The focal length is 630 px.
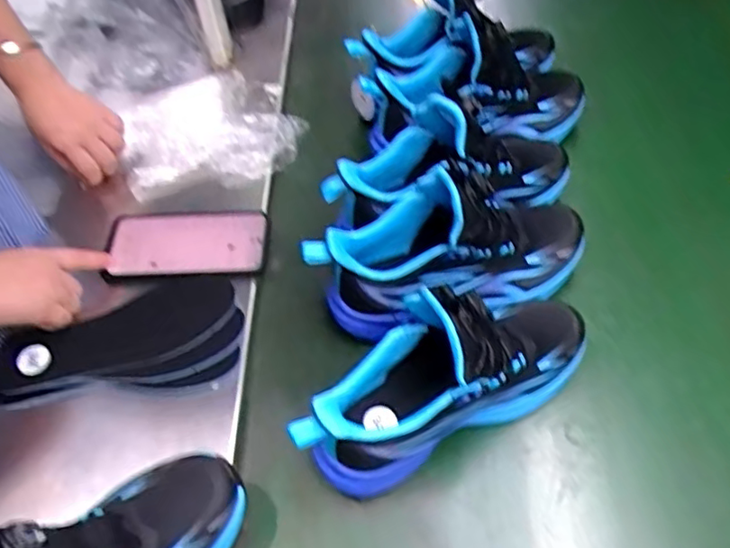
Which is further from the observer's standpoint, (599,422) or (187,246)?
(187,246)

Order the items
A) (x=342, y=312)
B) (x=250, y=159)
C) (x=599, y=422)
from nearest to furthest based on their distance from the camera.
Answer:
(x=599, y=422)
(x=342, y=312)
(x=250, y=159)

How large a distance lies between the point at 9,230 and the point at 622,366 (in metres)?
0.565

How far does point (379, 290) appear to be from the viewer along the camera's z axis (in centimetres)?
54.3

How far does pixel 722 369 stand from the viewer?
55.8 cm

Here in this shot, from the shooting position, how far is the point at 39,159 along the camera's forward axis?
30.06 inches

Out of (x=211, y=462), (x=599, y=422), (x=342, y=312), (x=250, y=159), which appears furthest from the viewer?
(x=250, y=159)

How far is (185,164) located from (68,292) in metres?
0.216

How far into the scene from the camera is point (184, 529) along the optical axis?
43.5 cm

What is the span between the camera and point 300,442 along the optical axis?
43.9 cm

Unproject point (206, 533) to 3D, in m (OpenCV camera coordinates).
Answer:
(-0.111, 0.182, 0.441)

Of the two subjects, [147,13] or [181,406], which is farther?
[147,13]

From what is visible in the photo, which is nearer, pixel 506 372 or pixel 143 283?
pixel 506 372

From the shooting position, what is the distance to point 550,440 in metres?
0.524

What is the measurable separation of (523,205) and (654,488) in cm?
28.6

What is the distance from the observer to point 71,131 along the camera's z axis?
71.8cm

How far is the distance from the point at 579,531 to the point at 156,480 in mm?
325

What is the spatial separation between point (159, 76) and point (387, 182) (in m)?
0.335

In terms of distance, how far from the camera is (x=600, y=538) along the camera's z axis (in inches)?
19.01

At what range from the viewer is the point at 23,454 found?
54.0 cm

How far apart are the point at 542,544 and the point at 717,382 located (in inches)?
8.50

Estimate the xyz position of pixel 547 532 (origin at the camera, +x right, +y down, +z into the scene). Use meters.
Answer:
(0.142, 0.200, 0.487)

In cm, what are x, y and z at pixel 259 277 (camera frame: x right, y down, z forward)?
(-10.6, 0.3, 62.6)
